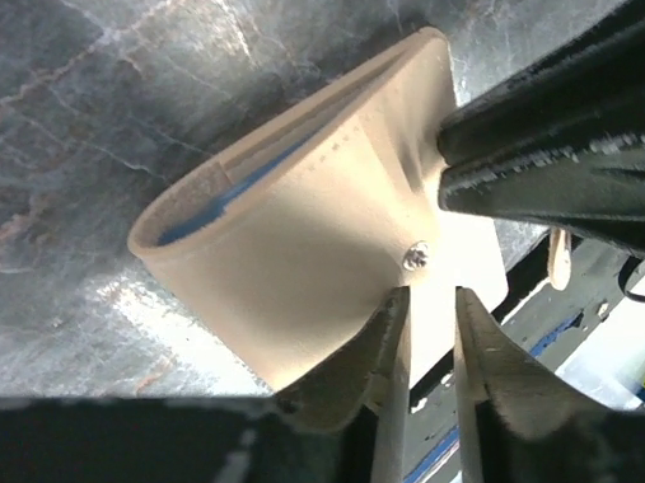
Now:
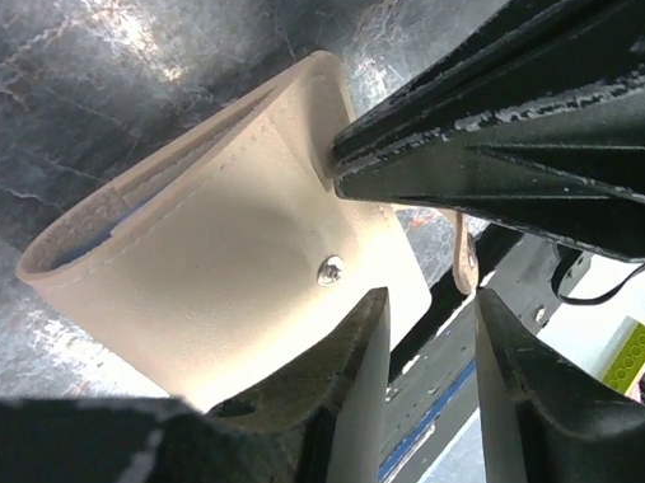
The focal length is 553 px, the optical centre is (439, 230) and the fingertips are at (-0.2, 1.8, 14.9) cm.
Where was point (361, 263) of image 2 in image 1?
[450, 251]
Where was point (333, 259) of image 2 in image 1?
[420, 245]
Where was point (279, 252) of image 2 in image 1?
[373, 236]
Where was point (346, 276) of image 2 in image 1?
[434, 264]
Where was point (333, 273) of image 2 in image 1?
[419, 259]
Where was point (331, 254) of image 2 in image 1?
[419, 240]
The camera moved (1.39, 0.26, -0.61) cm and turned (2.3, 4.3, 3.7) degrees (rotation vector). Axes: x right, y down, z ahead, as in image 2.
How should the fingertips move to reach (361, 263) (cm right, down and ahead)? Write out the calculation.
Same point in image 1: (450, 251)
Lens distortion: small
With the camera's turn undone = (450, 251) rotated by (-2.3, -4.3, -3.7) degrees = (411, 274)
Parallax in x = 411 - 361 = 50 px
Pixels from centre = 411 - 439 = -28 px
Depth = (focal length · move right - pixels from centre · move ahead) / parallax = (553 · 1.39 - (-28) · (-0.61)) / 50 = (768.67 - 17.08) / 50 = 751.59 / 50 = 15.0 cm
Right of the camera = (x - centre x) · depth / focal length = (361 - 439) · 15.0 / 553 = -2.1 cm
Down from the camera = (y - centre y) · depth / focal length = (263 - 230) · 15.0 / 553 = 0.9 cm
Offset = (right, down, depth) - fingertips = (-2.1, 0.9, 15.0) - (-0.2, 1.8, 14.9) = (-1.9, -0.9, 0.1) cm
Would the fingertips close on that exact spot? maybe
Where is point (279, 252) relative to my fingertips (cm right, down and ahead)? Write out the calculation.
Same point in image 1: (373, 236)
Lens distortion: small
With the camera's turn undone = (373, 236) rotated by (-2.3, -4.3, -3.7) degrees = (332, 264)
Parallax in x = 332 - 279 = 53 px
Pixels from centre = 332 - 439 = -107 px
Depth = (focal length · move right - pixels from centre · move ahead) / parallax = (553 · 1.39 - (-107) · (-0.61)) / 53 = (768.67 - 65.27) / 53 = 703.4 / 53 = 13.3 cm
Right of the camera = (x - centre x) · depth / focal length = (279 - 439) · 13.3 / 553 = -3.8 cm
Down from the camera = (y - centre y) · depth / focal length = (252 - 230) · 13.3 / 553 = 0.5 cm
Offset = (right, down, depth) - fingertips = (-3.8, 0.5, 13.3) - (-0.2, 1.8, 14.9) = (-3.6, -1.3, -1.6) cm
Would the fingertips close on that exact spot? no
